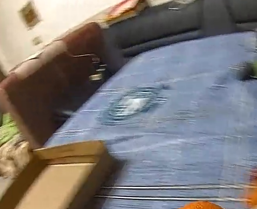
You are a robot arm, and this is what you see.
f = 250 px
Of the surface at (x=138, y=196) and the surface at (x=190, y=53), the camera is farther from the surface at (x=190, y=53).
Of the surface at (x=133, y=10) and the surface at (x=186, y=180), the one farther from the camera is the surface at (x=133, y=10).
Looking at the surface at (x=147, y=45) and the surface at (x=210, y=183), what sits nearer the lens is the surface at (x=210, y=183).
